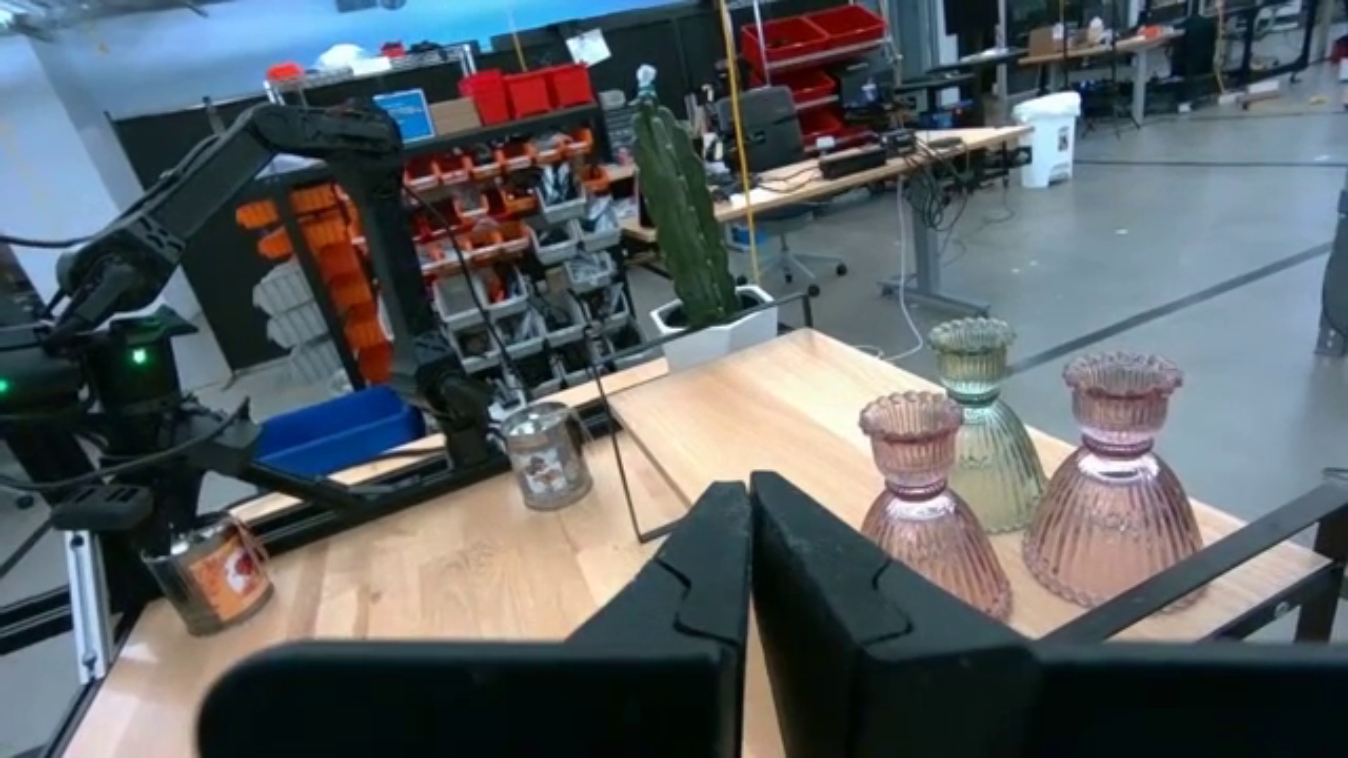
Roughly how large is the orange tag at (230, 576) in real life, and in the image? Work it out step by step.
True span ≈ 6.4 cm
Edges: (212, 551), (250, 605)
Apparent span = √((250 - 212)² + (605 - 551)²) = 66 px
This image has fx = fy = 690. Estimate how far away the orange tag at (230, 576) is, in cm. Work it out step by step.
Depth = focal length · true span / apparent span = 690 · 6.4 / 66 = 66.9 cm
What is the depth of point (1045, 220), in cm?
392.8
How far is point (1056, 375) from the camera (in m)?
2.385
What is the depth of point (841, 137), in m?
3.306
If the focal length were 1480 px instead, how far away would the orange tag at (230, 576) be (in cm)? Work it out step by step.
Depth = focal length · true span / apparent span = 1480 · 6.4 / 66 = 143.5 cm
